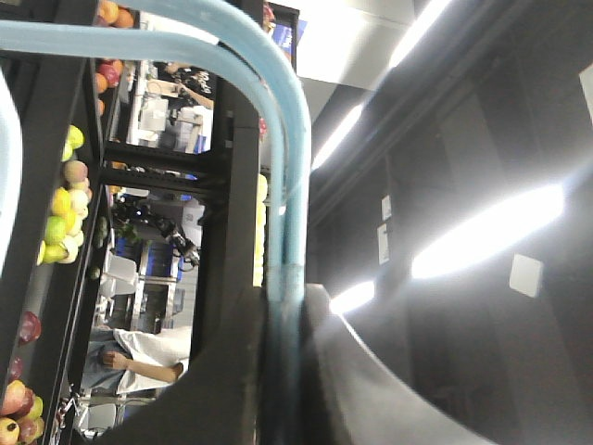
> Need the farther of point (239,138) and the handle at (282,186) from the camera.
point (239,138)
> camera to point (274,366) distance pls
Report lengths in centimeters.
9.6
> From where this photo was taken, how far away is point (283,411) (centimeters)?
9.0
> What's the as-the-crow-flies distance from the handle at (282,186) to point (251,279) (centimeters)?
142.4
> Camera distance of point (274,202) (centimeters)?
11.3
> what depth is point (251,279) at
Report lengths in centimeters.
151.1
